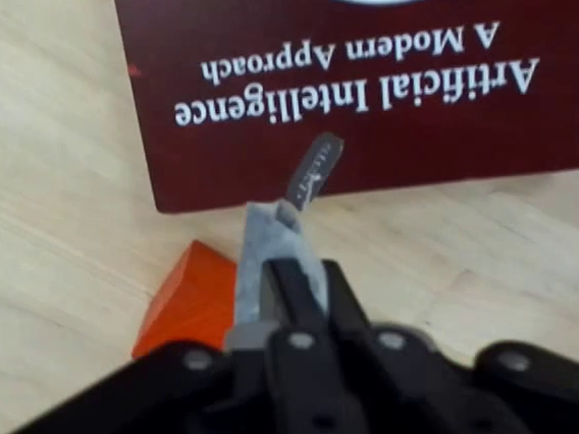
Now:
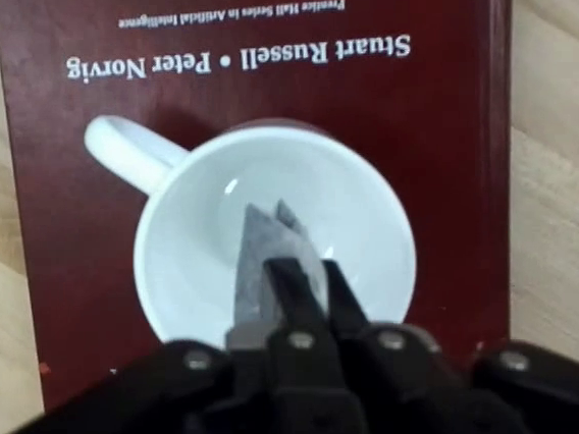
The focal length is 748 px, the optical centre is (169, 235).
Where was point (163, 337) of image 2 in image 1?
out of view
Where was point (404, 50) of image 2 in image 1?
out of view
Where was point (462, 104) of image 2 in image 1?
out of view
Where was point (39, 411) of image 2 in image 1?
[126, 133]
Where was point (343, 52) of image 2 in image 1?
out of view
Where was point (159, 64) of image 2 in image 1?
out of view
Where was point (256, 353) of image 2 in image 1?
on the gripper
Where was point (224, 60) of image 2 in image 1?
out of view
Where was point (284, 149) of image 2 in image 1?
out of view
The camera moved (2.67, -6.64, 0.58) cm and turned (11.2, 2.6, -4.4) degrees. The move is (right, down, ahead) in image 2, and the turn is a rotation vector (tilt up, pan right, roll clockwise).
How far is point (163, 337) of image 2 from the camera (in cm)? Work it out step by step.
Match in image 1: out of view, so can't triangulate
Depth ≈ 22.2 cm
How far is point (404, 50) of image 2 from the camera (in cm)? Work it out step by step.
Match in image 1: out of view, so can't triangulate
Depth ≈ 28.1 cm
